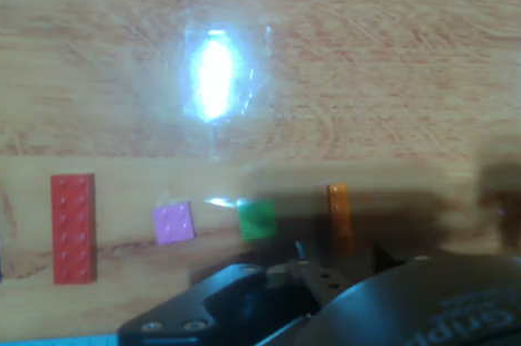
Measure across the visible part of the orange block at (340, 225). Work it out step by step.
Actual span ≈ 3.5 cm
Opposite edges: (336, 184), (344, 256)
Apparent span = √((344 - 336)² + (256 - 184)²) = 72 px
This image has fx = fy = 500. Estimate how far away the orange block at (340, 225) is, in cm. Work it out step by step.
Distance = focal length · actual span / apparent span = 500 · 3.5 / 72 = 24.3 cm
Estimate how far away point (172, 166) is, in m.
0.233
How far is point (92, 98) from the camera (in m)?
0.231
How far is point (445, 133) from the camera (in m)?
0.241
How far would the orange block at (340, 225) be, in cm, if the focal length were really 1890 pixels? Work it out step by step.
Distance = focal length · actual span / apparent span = 1890 · 3.5 / 72 = 91.9 cm
